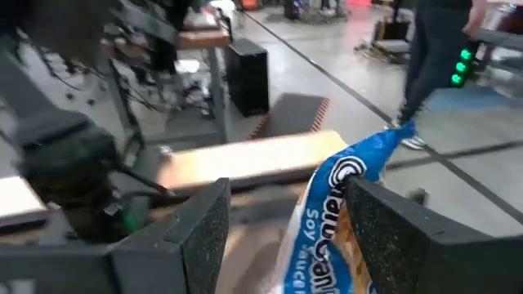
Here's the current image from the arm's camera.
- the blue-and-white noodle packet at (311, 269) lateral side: right
